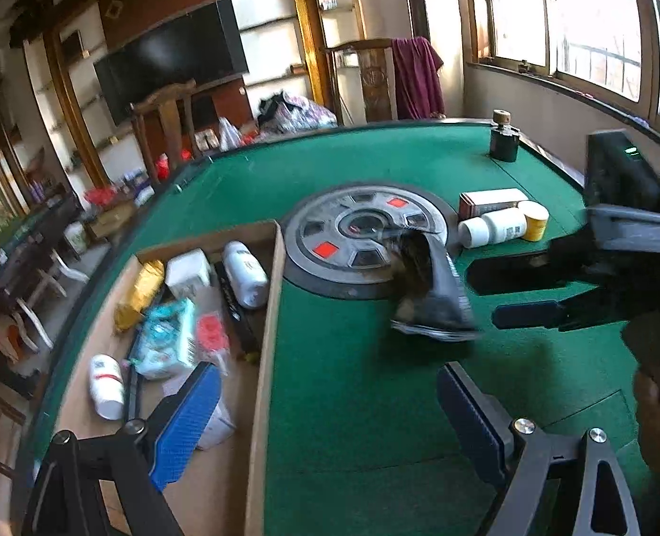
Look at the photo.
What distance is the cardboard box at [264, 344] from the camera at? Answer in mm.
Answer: 195 mm.
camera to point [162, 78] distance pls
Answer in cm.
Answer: 158.8 cm.
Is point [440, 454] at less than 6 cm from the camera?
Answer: No.
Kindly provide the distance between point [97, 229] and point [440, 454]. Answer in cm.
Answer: 293.6 cm.
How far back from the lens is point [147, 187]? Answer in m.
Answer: 1.869 m.
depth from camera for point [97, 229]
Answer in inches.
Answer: 80.0 in.
